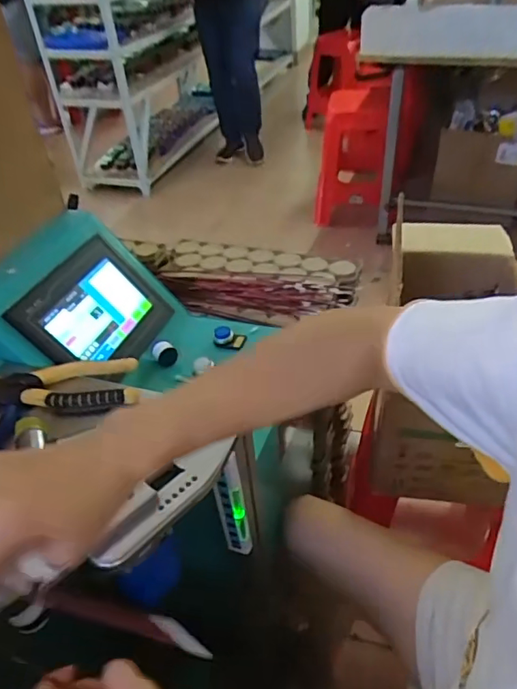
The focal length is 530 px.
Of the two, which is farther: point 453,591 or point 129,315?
point 129,315

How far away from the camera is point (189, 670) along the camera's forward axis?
932 mm

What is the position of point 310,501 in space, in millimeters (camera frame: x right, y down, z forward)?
(77, 235, 756)

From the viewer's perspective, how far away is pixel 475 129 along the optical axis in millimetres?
2355

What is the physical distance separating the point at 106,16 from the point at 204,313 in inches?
87.54

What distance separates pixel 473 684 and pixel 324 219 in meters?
2.638

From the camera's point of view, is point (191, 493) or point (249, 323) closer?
point (191, 493)

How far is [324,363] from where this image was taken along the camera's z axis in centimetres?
40.5

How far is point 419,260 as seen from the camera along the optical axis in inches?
38.26

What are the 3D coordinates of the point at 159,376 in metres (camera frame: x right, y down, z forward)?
(-0.137, 0.047, 0.736)

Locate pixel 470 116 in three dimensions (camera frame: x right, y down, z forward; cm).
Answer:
(87.3, -91.6, 229.3)

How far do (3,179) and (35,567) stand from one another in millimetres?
516

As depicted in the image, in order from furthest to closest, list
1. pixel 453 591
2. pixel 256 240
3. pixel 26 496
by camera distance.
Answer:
pixel 256 240 > pixel 453 591 > pixel 26 496

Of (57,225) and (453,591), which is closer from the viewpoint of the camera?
(453,591)

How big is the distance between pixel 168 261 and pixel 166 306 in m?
0.286

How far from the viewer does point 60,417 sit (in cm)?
56.1

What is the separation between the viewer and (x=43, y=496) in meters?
0.310

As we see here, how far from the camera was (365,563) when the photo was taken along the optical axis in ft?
2.293

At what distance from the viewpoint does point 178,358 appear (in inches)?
29.26

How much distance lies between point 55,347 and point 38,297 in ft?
0.205

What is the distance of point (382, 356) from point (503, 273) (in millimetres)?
655

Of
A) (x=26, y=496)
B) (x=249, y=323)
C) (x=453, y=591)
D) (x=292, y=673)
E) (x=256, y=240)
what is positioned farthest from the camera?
(x=256, y=240)

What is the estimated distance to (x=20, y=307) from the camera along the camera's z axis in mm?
644
